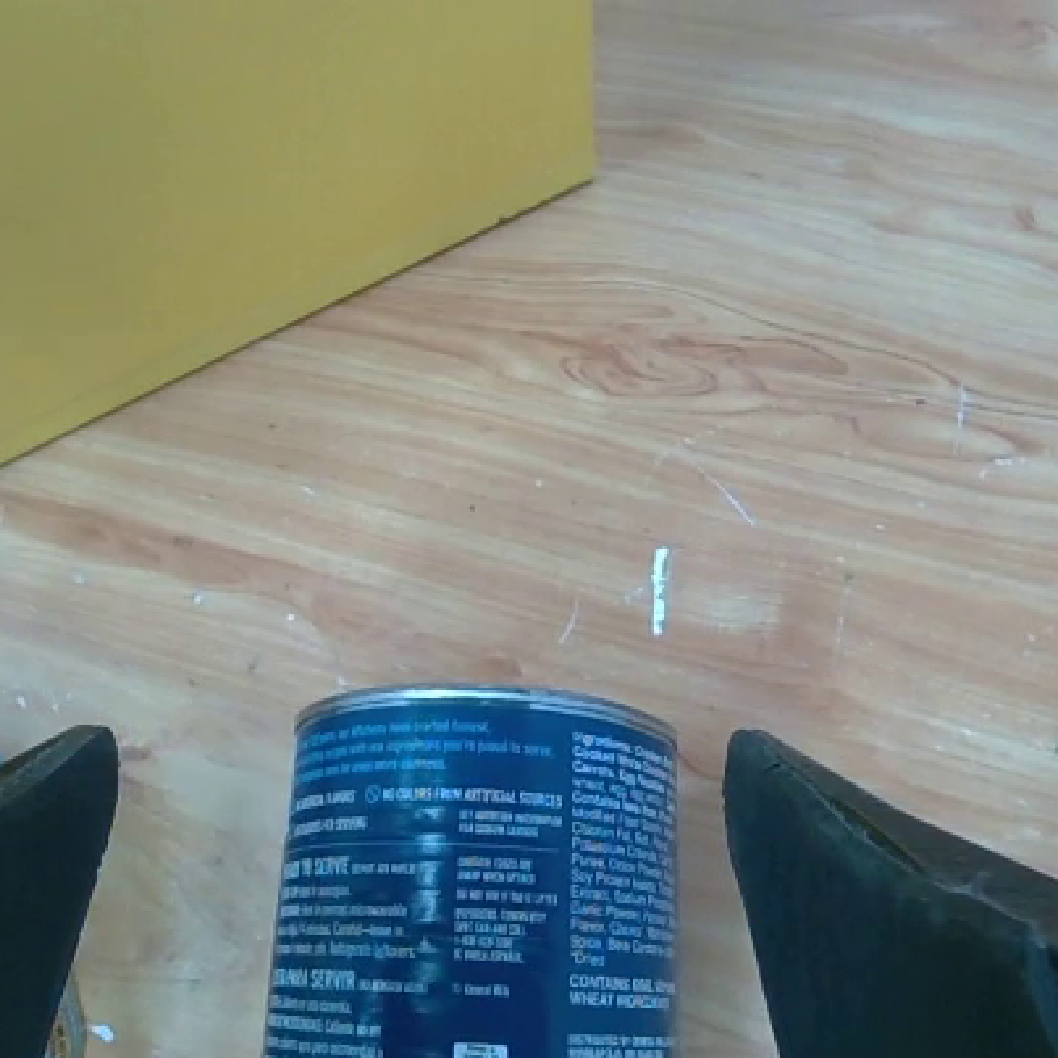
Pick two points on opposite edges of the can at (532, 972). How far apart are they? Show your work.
True span ≈ 7.3 cm
Edges: (271, 972), (676, 972)
Span in pixels = 676 - 271 = 405 px
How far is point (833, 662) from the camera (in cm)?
26.9
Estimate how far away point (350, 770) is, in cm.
18.3
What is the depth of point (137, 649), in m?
0.30
